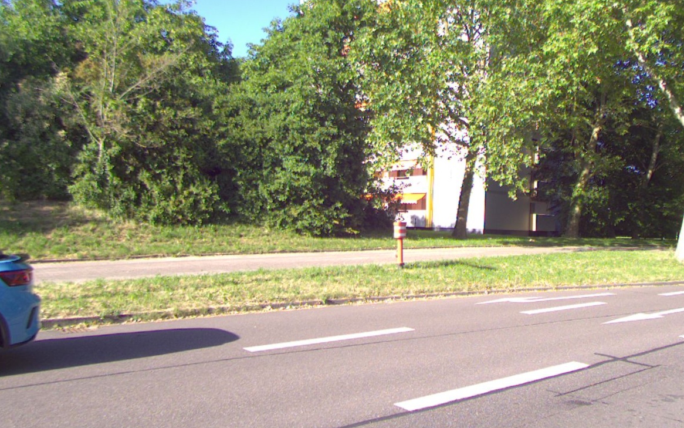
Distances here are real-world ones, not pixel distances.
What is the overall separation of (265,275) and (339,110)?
11.7 m

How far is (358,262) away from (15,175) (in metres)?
11.5

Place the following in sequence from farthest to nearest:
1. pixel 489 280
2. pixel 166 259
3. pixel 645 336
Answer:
pixel 166 259
pixel 489 280
pixel 645 336

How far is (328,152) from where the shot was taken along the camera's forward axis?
22.7 m

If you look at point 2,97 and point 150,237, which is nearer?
point 150,237

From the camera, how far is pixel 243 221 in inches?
842

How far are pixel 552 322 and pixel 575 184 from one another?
32.9 m

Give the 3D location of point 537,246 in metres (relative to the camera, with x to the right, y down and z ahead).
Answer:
(8.23, 1.31, 24.16)

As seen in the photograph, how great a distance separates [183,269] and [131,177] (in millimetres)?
7195

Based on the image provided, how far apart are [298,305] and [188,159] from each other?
34.5ft

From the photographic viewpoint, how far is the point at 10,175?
61.2ft

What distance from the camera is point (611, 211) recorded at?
37.0 meters

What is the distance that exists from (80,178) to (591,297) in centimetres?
1564

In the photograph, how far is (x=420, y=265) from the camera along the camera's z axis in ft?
51.7

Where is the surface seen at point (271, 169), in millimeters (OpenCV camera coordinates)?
(-2649, -1607, 22359)

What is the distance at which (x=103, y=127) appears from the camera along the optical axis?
62.4 feet

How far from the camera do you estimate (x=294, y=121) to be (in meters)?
22.3

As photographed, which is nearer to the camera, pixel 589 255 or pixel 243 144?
pixel 589 255

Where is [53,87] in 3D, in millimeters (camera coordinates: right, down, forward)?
(-9448, -3973, 19595)

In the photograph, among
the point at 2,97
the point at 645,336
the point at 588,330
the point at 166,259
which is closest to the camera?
the point at 645,336

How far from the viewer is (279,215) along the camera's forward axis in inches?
852

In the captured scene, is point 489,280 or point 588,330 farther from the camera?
point 489,280

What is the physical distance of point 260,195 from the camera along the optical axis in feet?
72.1
